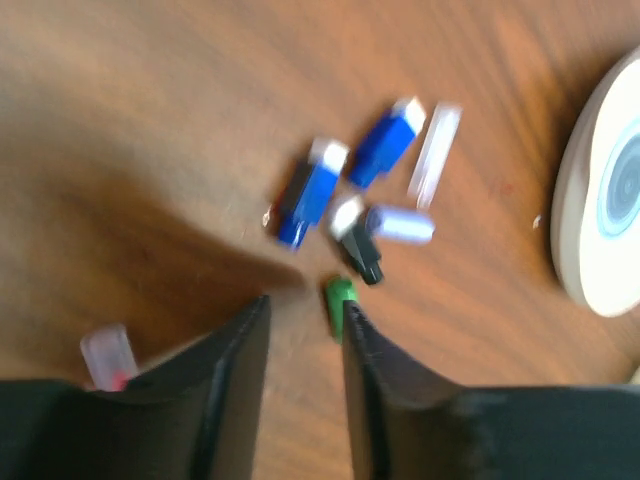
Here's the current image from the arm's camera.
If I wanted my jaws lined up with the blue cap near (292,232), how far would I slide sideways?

left by 4 mm

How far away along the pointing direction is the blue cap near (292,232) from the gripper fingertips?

16 mm

